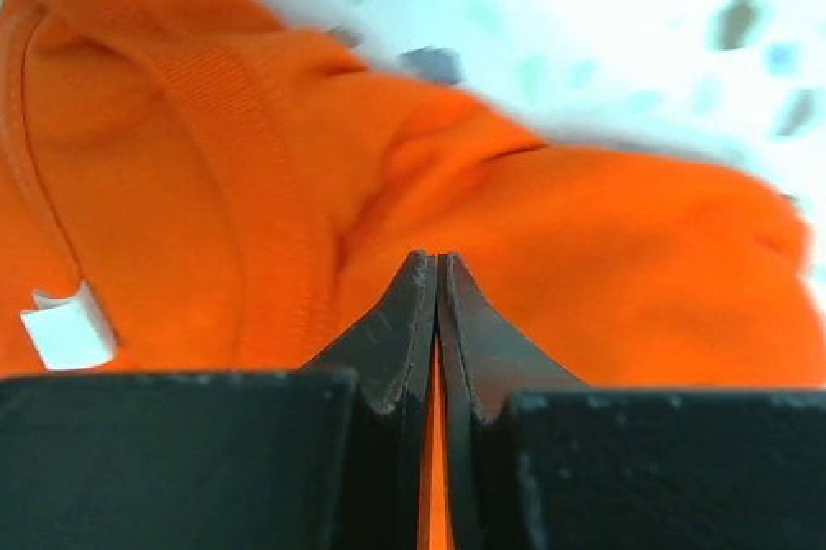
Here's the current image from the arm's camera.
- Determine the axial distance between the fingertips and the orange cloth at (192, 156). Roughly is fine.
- around 3 cm
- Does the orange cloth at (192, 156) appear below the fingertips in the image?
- no
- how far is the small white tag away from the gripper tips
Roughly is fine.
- around 11 cm
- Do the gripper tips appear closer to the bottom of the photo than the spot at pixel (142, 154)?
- yes
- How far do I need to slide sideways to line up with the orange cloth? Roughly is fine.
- 6 cm to the left
